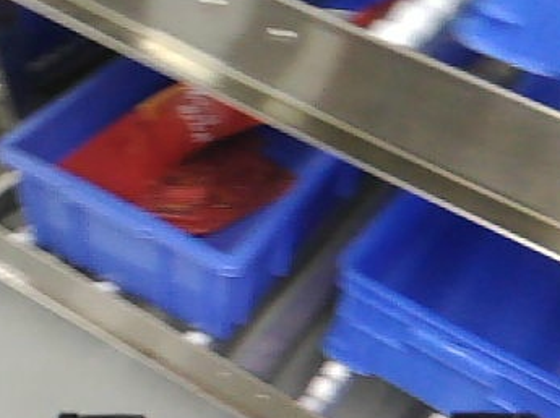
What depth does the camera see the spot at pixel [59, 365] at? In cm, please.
~126.5 centimetres.
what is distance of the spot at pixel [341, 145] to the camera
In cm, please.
~58.4 centimetres.
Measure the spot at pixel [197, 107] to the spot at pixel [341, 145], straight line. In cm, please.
~55.4 centimetres.
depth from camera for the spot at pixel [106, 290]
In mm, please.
~1143 millimetres.
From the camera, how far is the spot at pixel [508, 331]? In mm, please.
~1036 millimetres.
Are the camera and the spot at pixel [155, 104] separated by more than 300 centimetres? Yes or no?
No.
